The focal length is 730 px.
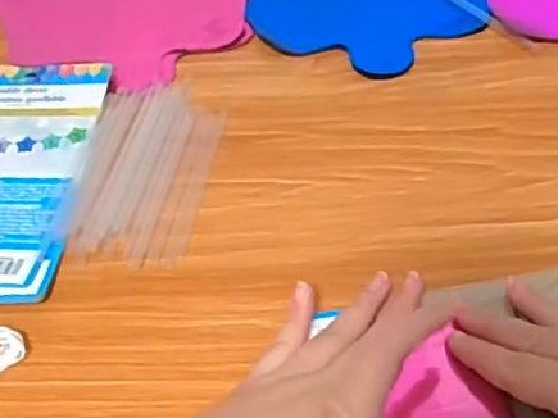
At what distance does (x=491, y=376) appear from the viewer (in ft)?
1.074

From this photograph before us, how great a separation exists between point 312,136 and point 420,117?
0.234 ft

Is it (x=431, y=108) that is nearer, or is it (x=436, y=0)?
(x=431, y=108)

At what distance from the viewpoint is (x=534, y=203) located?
0.409 m

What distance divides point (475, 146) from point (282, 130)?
0.400ft

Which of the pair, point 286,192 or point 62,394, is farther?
point 286,192

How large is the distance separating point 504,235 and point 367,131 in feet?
0.377

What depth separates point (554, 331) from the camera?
33.1cm

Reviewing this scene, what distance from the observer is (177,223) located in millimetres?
434

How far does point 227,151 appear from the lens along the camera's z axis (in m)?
0.463

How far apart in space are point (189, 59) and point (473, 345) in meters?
0.296

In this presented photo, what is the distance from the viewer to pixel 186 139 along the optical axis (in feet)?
1.548

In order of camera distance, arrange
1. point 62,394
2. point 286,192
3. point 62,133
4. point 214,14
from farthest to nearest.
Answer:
point 214,14, point 62,133, point 286,192, point 62,394

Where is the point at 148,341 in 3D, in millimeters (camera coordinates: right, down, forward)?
(-67, 69, 389)

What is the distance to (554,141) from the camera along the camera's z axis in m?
0.439

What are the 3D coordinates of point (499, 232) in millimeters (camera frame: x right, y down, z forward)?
(124, 13, 400)

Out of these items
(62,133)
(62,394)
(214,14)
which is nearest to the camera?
(62,394)

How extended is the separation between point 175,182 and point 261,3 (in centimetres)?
18.1

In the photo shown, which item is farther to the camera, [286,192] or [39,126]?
[39,126]

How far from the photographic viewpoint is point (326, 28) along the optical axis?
1.727 ft

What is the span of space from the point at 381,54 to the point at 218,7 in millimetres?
136

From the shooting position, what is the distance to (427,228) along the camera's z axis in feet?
1.342

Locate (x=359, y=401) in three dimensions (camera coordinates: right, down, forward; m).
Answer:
(0.034, 0.082, 0.306)
